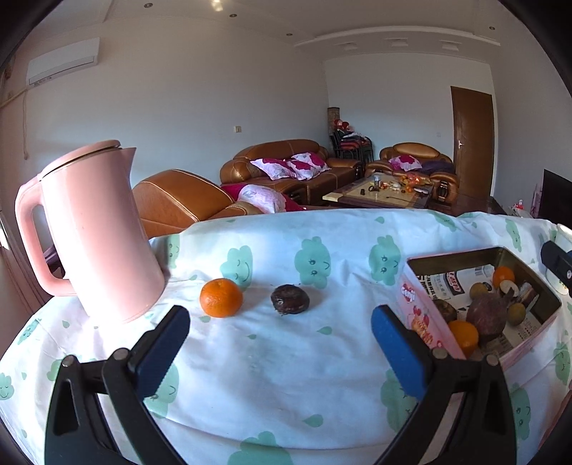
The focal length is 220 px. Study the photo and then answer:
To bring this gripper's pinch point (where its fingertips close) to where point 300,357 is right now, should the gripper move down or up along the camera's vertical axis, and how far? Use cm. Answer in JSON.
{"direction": "down", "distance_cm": 6.5}

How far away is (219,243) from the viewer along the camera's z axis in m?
0.288

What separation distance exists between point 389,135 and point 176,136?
12.126 ft

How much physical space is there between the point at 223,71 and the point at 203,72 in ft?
1.046

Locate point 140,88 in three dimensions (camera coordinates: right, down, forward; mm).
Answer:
(-1409, -1581, 1441)

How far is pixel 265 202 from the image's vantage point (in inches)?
49.98

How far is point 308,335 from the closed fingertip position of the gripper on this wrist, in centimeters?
8.8

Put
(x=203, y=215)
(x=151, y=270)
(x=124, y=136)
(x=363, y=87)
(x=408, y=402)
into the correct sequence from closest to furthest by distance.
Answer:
(x=408, y=402)
(x=151, y=270)
(x=203, y=215)
(x=124, y=136)
(x=363, y=87)

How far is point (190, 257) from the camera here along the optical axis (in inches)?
11.64

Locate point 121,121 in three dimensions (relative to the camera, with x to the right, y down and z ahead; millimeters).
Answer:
(-1524, -1179, 1437)

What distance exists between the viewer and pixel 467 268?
219mm

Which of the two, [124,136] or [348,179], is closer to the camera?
[124,136]

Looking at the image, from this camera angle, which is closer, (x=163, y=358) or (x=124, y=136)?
(x=163, y=358)

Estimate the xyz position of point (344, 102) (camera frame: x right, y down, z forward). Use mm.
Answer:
(1349, -2950, 3707)

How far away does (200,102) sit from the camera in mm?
2022

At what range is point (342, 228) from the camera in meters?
0.271

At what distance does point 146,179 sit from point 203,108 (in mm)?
1526

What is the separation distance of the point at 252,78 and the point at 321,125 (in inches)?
73.78

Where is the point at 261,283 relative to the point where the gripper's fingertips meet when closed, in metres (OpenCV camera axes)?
(-0.022, 0.015, 0.141)

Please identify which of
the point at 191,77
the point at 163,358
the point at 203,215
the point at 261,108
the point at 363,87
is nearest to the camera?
the point at 163,358

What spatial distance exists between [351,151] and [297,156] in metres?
1.424

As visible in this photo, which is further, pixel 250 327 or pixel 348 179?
pixel 348 179

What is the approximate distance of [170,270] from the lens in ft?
1.007

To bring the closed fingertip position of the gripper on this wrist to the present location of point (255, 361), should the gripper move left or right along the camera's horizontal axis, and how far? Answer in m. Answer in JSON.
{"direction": "left", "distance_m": 0.021}

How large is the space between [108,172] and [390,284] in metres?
0.354

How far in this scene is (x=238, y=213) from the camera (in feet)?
3.402

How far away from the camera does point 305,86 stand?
325.6cm
